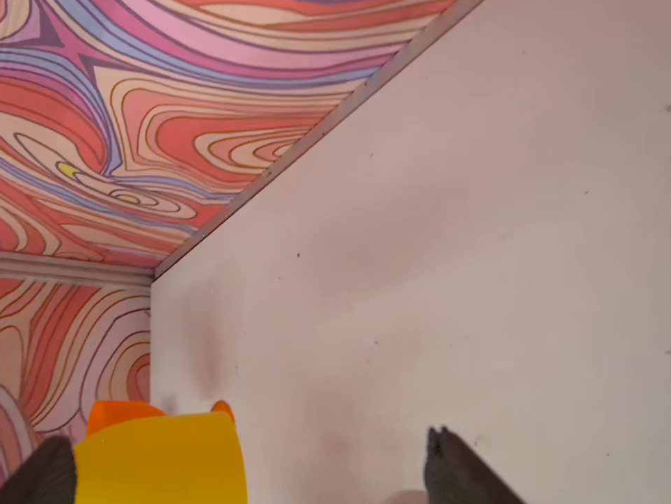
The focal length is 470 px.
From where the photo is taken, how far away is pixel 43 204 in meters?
0.649

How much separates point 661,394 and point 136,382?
2.688 ft

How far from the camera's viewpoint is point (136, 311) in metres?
0.915

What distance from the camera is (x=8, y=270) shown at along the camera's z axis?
0.755 metres

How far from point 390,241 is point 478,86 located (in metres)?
0.144

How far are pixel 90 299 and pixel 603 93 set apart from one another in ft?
2.812

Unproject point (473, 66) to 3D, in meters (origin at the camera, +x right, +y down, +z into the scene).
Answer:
(0.110, -0.145, 0.403)

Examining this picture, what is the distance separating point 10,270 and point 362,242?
675 millimetres

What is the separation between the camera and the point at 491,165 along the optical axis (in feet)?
1.262

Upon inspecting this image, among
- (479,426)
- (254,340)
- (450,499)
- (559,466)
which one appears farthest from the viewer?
(254,340)

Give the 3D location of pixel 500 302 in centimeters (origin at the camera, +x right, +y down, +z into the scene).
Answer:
(11.2, 3.1, 37.0)

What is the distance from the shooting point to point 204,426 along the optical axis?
0.828 ft

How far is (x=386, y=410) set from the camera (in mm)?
436

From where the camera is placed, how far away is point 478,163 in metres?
0.392

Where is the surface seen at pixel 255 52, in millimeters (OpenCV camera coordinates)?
(-84, -192, 457)

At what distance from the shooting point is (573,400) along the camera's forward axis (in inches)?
13.07

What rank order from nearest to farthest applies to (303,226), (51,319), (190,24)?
(190,24), (303,226), (51,319)

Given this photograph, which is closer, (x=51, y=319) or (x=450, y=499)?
(x=450, y=499)

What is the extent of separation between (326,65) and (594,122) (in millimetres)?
259

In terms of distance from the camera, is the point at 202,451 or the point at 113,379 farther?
the point at 113,379

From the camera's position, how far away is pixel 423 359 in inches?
16.24

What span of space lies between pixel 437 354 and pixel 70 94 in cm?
44.3

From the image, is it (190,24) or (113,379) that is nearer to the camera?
(190,24)
